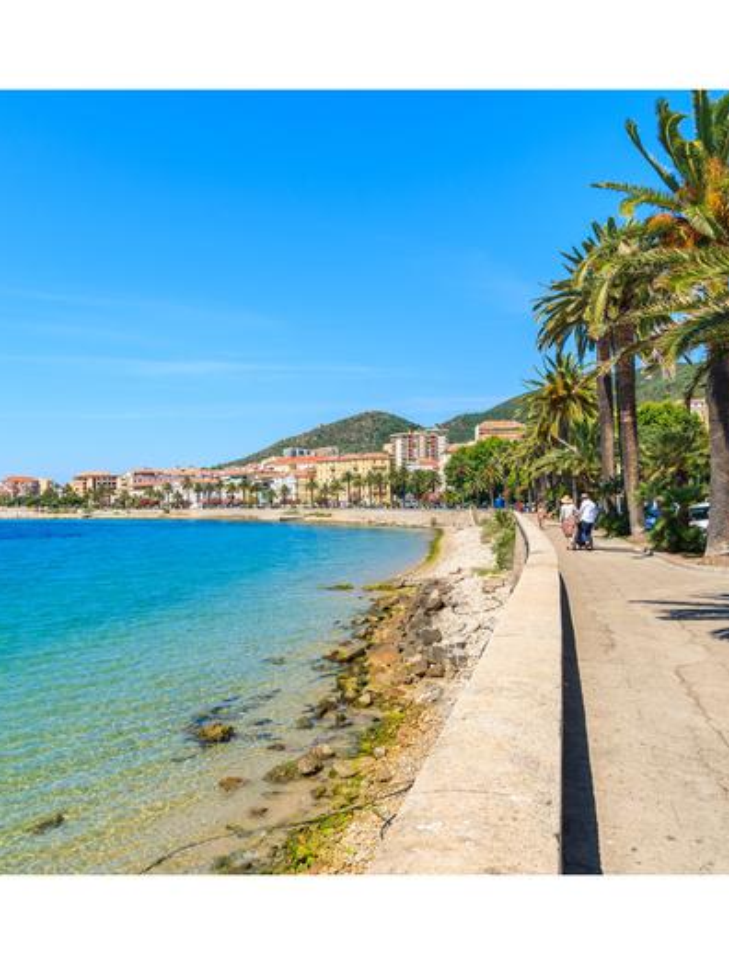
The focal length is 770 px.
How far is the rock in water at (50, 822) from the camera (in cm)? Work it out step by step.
Edge pixels: (29, 829), (66, 816)
Actual size ≈ 41.3 cm
Apparent size = √((66 − 29)² + (829 − 816)²) = 39 px
Depth = focal length × actual size ÷ apparent size = 770 × 41.3 ÷ 39 = 815.4 cm
